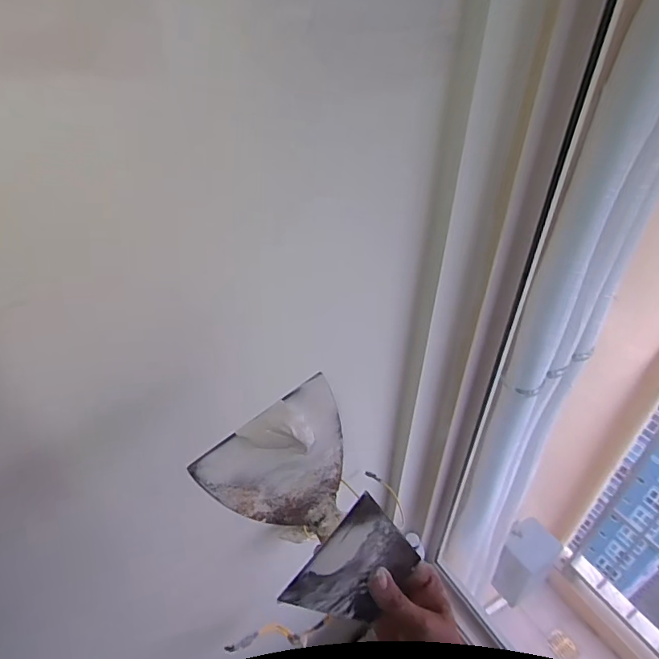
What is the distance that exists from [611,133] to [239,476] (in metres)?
0.56

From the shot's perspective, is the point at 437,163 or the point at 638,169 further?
the point at 638,169

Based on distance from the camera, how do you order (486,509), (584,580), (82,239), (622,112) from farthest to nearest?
(584,580) → (486,509) → (622,112) → (82,239)

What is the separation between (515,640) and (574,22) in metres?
2.03

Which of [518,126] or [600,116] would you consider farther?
[600,116]

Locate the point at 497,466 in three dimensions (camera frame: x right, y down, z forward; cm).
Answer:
(33.7, 27.5, 97.6)

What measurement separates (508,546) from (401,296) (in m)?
1.16

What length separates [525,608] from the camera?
1.81 m

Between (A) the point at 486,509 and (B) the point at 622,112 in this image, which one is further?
(A) the point at 486,509

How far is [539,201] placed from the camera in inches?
21.24

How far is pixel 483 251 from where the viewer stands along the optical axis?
1.940 ft

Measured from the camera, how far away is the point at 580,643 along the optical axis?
185.4 centimetres

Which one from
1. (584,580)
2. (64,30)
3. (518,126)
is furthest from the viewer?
(584,580)

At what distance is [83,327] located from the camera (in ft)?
1.44

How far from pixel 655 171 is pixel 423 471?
574 mm

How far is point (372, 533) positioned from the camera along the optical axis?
0.41m

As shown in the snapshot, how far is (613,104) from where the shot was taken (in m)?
0.55

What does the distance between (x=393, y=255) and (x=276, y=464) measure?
29.2 cm

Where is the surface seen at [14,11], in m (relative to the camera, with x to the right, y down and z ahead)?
(-0.181, -0.182, 0.279)

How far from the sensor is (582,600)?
1823 millimetres

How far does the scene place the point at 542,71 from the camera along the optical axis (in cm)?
46.2

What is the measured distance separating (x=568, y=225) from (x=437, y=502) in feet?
1.90

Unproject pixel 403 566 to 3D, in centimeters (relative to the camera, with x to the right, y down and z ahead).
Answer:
(6.5, 21.1, 43.2)
